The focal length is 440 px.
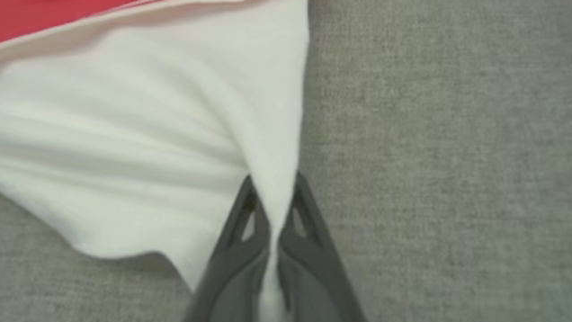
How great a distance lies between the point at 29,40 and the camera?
14.1 centimetres

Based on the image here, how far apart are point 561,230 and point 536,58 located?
0.06m

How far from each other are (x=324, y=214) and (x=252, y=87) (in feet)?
0.13

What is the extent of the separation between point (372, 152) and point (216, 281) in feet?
0.21

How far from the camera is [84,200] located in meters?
0.12

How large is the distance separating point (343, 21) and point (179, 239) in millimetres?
91

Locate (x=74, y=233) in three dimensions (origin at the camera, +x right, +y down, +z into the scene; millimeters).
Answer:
(-57, 20, 117)

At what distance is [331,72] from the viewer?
139mm

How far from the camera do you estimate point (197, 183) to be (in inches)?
4.60

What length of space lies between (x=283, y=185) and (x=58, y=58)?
9.8 centimetres

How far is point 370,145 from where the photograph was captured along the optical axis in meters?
0.12

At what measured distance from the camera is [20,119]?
13.3 centimetres

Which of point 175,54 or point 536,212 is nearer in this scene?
point 536,212

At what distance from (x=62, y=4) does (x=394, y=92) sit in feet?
0.41

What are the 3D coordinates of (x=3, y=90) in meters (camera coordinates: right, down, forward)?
(-0.093, -0.023, 0.139)

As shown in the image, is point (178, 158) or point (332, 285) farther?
point (178, 158)

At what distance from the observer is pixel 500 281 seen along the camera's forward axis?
0.10 meters

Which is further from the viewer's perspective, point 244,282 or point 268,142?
point 268,142

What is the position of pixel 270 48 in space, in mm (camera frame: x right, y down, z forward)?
(-5, -34, 133)

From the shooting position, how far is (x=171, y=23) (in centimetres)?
14.6

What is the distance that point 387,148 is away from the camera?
0.405ft

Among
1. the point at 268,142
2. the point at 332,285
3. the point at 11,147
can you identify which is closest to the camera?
the point at 332,285

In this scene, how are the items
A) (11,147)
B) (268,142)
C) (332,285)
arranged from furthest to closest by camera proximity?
1. (11,147)
2. (268,142)
3. (332,285)
